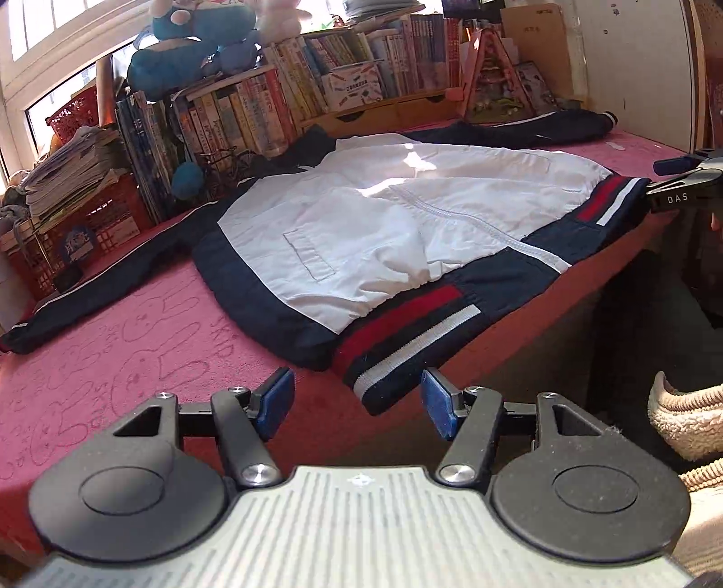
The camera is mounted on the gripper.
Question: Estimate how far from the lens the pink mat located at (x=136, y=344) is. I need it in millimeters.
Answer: Depth: 267 millimeters.

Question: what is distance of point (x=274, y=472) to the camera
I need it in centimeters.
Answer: That's 5.9 centimeters.

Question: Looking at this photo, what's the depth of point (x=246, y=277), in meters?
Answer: About 0.280 meters.

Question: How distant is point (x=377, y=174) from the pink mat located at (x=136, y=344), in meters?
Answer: roughly 0.362 meters

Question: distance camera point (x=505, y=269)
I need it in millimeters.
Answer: Its depth is about 216 millimeters.

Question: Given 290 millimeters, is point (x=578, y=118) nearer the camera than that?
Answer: No.

